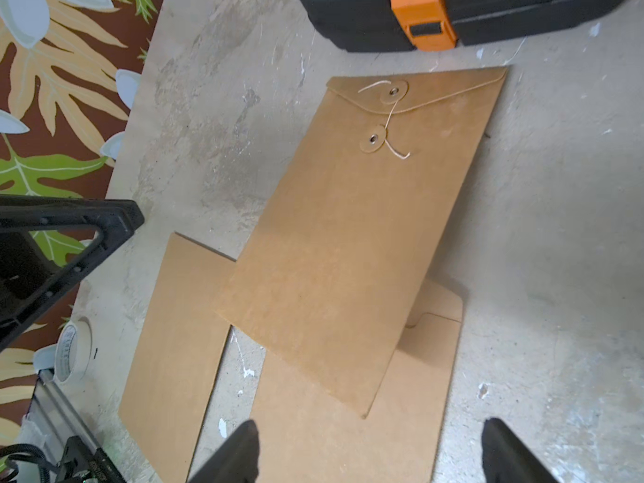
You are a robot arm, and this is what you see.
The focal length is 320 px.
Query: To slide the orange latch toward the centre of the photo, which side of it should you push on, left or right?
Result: right
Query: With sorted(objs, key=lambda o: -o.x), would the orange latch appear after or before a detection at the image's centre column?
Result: before
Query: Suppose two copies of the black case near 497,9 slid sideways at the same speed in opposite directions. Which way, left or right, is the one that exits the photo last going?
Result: left
